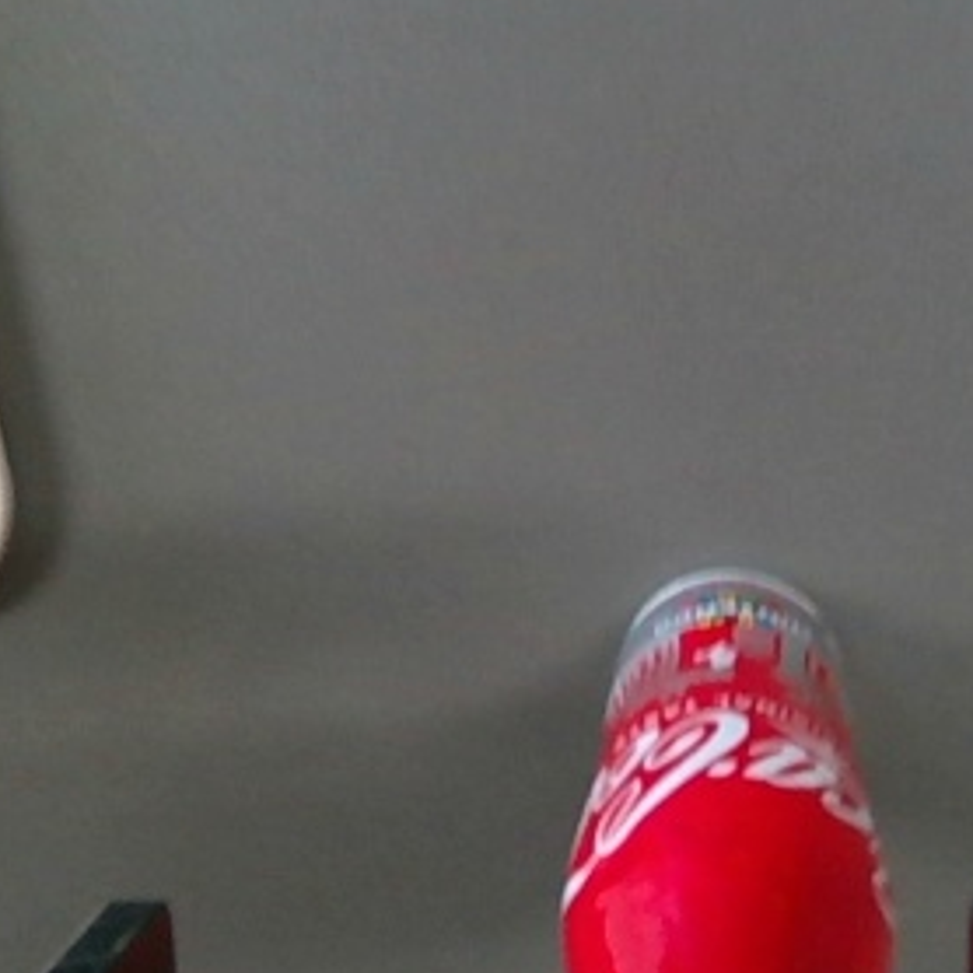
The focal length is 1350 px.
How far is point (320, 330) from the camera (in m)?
0.29
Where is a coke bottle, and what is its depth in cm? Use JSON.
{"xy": [722, 967], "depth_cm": 16.8}
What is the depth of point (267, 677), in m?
0.31
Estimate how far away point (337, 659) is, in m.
0.30
